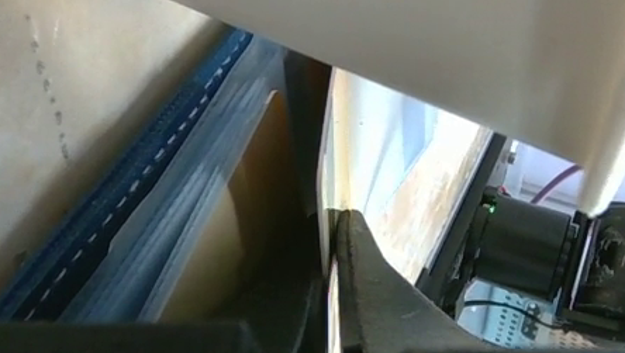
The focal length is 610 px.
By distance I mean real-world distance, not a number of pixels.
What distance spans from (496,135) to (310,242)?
1.159 ft

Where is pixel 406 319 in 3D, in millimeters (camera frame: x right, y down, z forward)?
(13, 19, 83)

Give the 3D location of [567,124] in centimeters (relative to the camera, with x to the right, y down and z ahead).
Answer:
(2.1, -0.4, 4.9)

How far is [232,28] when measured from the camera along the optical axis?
10.6cm

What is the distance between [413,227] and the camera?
11.40 inches

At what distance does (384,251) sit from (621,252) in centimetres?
18.4

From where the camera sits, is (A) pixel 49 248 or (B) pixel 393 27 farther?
(A) pixel 49 248

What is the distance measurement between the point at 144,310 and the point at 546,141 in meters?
0.063

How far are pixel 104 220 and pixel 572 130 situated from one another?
0.202 feet

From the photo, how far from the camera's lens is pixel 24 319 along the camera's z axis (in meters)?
0.079

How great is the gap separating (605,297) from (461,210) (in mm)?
100

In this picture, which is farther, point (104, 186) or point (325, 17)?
point (104, 186)

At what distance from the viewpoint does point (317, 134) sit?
129mm

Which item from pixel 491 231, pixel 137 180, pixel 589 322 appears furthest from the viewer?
pixel 491 231

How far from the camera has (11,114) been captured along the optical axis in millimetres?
72

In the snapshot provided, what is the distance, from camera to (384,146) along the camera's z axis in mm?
174

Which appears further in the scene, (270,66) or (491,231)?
(491,231)

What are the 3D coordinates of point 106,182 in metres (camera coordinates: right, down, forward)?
(-0.029, 0.001, 0.087)

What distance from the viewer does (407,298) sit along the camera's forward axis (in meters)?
0.092

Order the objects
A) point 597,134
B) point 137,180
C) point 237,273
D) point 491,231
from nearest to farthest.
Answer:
1. point 597,134
2. point 137,180
3. point 237,273
4. point 491,231

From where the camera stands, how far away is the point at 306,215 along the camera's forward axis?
0.140 metres

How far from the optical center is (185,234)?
9.4 cm
